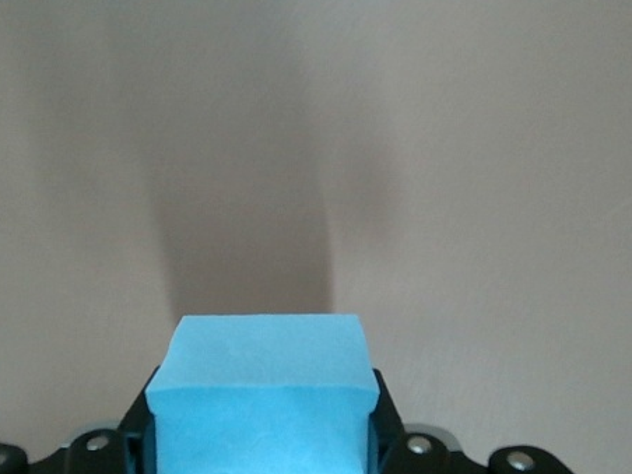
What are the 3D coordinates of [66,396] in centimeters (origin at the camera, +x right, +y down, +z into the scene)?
(-11.0, 7.0, 23.8)

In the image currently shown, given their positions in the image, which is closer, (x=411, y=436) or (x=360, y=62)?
(x=411, y=436)

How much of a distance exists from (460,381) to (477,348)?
0.051 feet

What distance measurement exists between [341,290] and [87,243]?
0.110 metres

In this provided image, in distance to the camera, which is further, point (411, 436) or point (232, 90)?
point (232, 90)

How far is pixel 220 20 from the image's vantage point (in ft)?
0.704

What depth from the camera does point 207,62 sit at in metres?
0.217

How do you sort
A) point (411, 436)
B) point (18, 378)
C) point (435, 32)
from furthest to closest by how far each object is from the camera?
point (18, 378) > point (435, 32) > point (411, 436)

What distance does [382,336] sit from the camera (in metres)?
0.230

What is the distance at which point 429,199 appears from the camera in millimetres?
222

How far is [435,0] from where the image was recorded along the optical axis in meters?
0.212

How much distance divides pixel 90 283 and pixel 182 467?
0.413 ft

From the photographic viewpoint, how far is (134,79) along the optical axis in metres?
0.219

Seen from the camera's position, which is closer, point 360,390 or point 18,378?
point 360,390

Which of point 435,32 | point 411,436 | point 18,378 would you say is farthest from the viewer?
point 18,378

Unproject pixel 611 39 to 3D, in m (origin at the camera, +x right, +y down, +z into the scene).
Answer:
(0.117, -0.078, 0.212)

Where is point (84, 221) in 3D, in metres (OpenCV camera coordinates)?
(-0.098, -0.007, 0.227)

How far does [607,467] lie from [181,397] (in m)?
0.198

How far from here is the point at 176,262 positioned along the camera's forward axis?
0.749ft

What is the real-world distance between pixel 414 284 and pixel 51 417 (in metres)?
0.169

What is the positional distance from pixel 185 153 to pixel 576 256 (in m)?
0.166

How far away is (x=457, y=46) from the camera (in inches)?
8.42

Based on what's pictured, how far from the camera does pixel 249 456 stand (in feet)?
0.422
